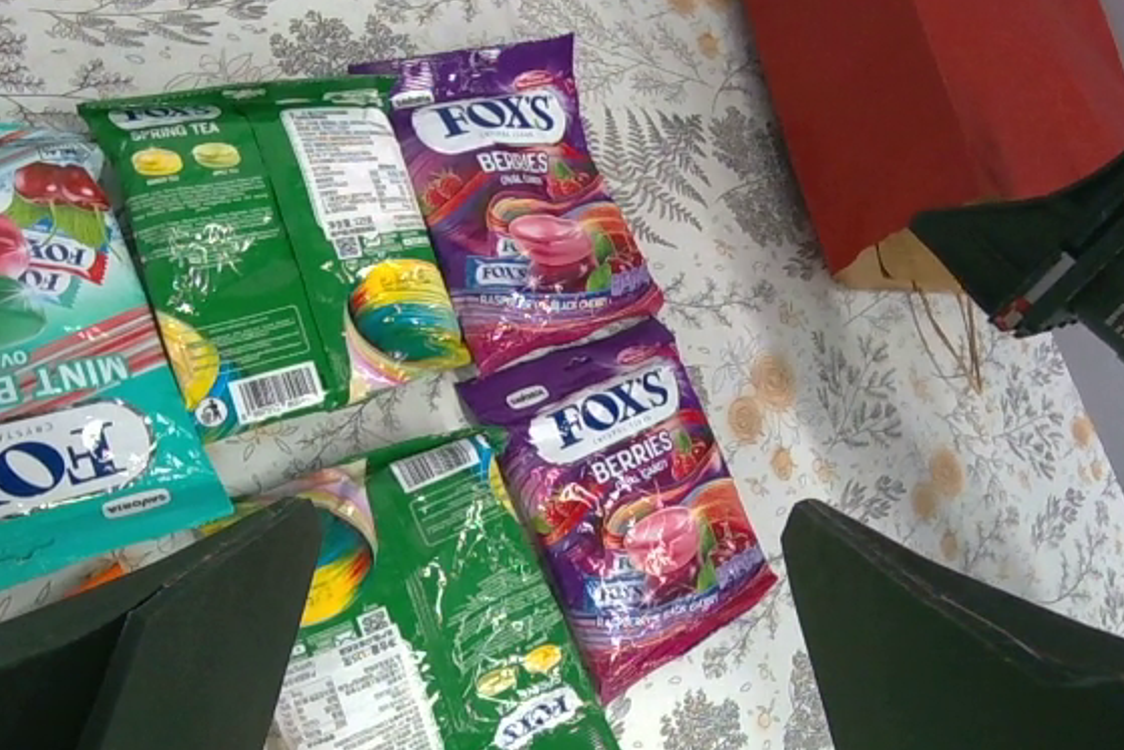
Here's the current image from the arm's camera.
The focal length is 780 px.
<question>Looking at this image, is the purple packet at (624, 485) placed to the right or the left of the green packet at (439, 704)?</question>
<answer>right</answer>
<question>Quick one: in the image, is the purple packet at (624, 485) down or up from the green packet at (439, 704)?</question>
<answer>up</answer>
